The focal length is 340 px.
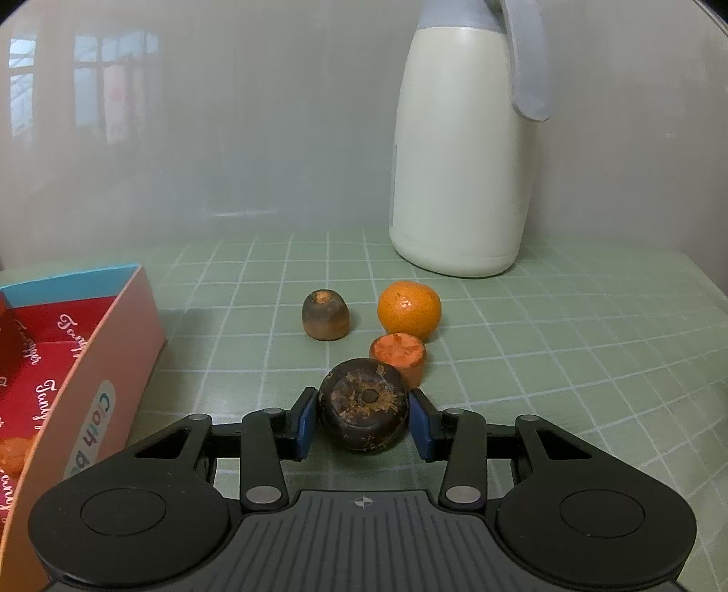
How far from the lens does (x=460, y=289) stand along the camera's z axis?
0.274m

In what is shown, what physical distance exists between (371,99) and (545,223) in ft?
0.894

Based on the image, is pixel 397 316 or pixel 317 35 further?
pixel 317 35

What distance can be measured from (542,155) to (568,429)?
13.44 inches

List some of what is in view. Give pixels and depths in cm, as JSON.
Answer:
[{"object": "dark brown round fruit", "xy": [363, 405], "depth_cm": 13.7}, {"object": "small brown fruit", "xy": [326, 314], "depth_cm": 20.8}, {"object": "red box", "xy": [91, 364], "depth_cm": 11.7}, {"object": "white jug", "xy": [460, 150], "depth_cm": 22.7}, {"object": "mandarin", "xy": [410, 310], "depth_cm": 19.8}]

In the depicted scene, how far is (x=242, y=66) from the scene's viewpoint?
0.278 m

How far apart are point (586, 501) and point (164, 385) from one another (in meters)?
0.210

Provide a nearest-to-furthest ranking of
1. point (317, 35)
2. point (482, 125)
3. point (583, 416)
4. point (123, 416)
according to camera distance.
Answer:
point (123, 416) < point (583, 416) < point (482, 125) < point (317, 35)

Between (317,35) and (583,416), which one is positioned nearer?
(583,416)

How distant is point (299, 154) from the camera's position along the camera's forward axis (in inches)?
13.48

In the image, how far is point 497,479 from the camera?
13.3 cm

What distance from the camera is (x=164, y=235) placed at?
0.376m

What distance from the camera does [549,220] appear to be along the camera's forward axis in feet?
1.298

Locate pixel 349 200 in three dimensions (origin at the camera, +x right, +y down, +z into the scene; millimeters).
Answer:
(-16, -130, 374)

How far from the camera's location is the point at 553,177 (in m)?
0.363

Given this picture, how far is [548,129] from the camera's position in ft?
1.075

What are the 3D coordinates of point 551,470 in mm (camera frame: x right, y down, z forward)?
(43, 36, 64)

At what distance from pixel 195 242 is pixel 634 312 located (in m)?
0.470
